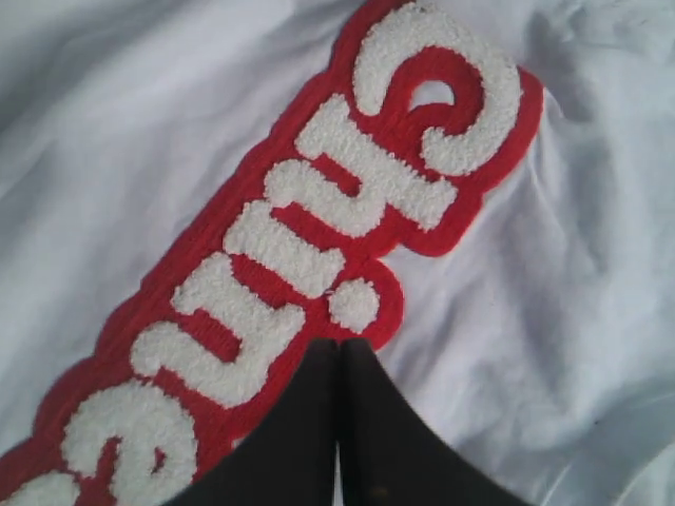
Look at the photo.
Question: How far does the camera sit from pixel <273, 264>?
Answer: ~0.189 m

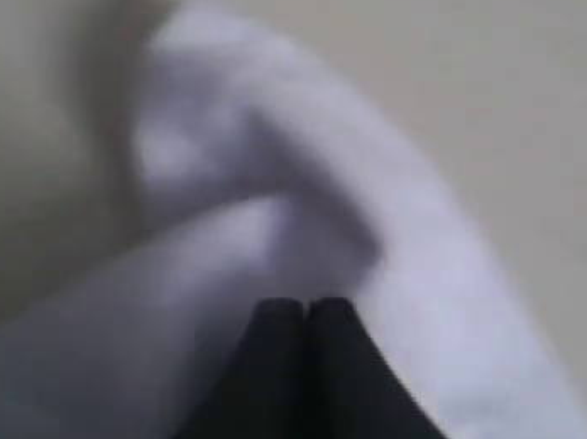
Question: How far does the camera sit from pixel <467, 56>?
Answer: ~0.173 m

